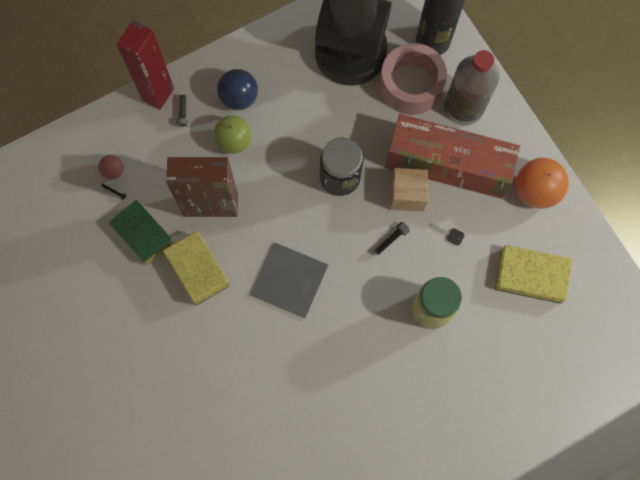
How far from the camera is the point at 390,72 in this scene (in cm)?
135.4

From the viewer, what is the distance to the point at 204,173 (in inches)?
46.43

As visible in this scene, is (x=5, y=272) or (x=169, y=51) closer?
(x=5, y=272)

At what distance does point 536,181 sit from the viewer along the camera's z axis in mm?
1284

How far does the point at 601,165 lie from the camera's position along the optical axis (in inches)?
93.12

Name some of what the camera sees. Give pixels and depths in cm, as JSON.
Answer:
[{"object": "bottle", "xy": [471, 88], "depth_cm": 126.5}]

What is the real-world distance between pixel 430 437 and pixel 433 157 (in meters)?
0.422

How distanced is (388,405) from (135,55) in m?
0.632

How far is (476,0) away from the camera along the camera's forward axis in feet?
8.195

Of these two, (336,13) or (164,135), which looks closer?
(336,13)

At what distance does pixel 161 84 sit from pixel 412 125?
0.402 meters

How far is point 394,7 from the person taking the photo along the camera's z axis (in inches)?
56.62

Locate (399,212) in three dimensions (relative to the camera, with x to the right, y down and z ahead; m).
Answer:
(0.127, -0.044, 1.342)

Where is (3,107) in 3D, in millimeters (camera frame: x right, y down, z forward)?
(-900, -377, 2394)

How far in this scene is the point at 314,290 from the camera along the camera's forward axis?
4.276 ft

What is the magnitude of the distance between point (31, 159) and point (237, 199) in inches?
13.47

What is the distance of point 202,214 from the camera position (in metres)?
1.323

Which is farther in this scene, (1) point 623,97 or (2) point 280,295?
(1) point 623,97
